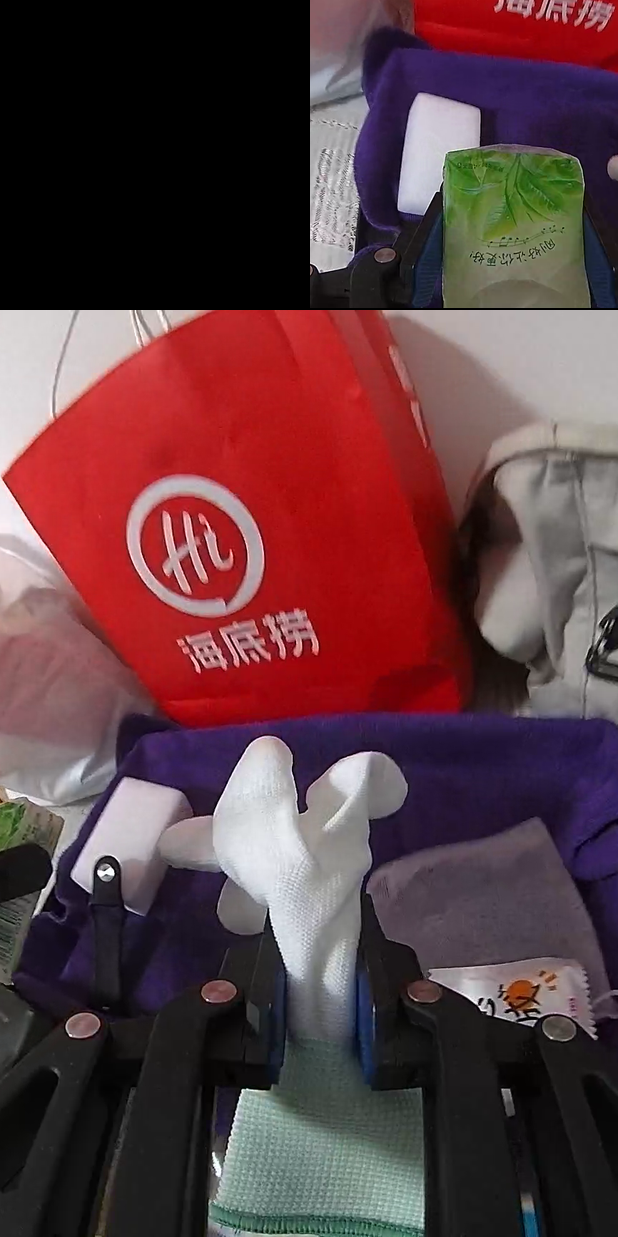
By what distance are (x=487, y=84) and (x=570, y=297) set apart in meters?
0.19

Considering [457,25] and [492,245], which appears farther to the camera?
[457,25]

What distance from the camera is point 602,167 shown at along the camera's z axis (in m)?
0.23

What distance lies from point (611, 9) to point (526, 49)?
0.271 feet

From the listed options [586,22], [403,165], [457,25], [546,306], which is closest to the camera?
[546,306]

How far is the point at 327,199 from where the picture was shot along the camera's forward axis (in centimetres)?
20.8

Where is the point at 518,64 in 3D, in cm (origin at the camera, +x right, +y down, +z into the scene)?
(4.6, -7.7, 23.7)

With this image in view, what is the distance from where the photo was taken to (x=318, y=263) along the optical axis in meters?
0.19

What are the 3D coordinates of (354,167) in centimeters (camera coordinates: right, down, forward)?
(-7.4, 1.0, 18.6)

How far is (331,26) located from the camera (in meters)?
0.18

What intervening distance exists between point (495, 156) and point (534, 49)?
16.6 cm

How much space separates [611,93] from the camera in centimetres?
25.0

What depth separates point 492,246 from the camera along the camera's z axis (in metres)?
0.10

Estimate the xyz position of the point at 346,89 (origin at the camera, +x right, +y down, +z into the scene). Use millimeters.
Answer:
(-103, -53, 231)

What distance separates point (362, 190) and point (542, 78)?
17.5 centimetres

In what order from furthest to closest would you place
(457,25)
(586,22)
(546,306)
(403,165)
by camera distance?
1. (457,25)
2. (586,22)
3. (403,165)
4. (546,306)

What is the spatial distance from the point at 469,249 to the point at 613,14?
8.27 inches

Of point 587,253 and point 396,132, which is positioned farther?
point 396,132

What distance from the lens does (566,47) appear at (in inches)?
9.07

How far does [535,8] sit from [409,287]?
0.679 ft

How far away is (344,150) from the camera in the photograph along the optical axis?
228 mm

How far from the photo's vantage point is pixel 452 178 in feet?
0.35
